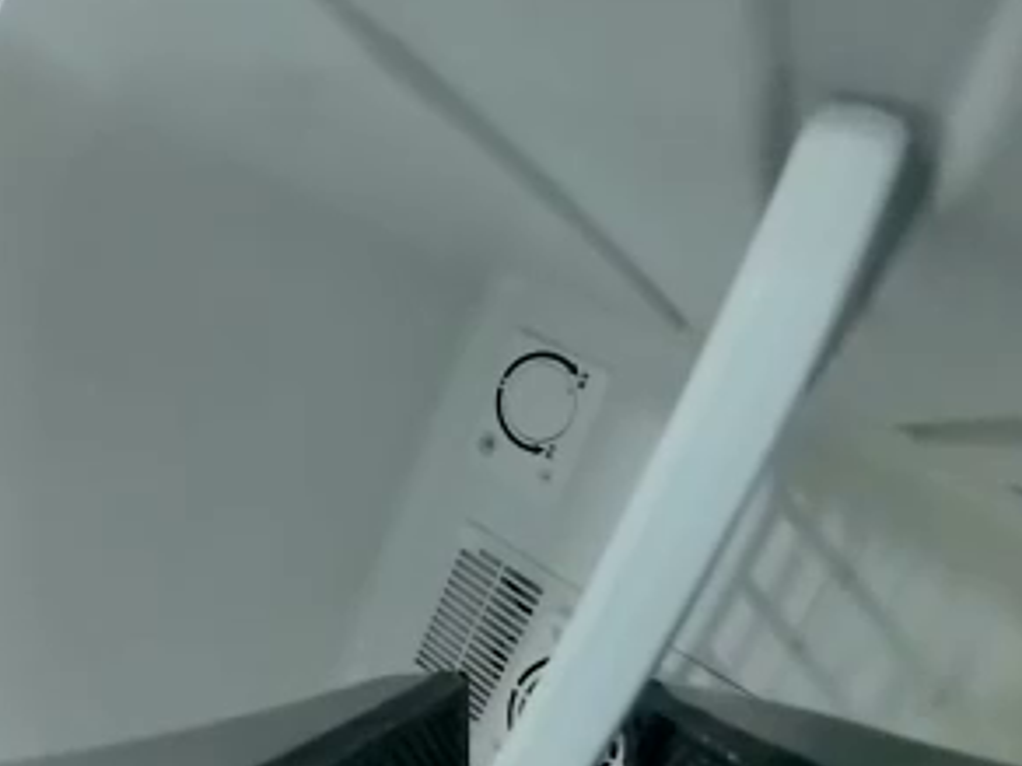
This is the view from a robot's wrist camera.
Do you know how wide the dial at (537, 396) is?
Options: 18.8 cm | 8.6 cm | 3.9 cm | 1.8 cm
3.9 cm
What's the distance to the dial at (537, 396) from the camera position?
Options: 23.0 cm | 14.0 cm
23.0 cm
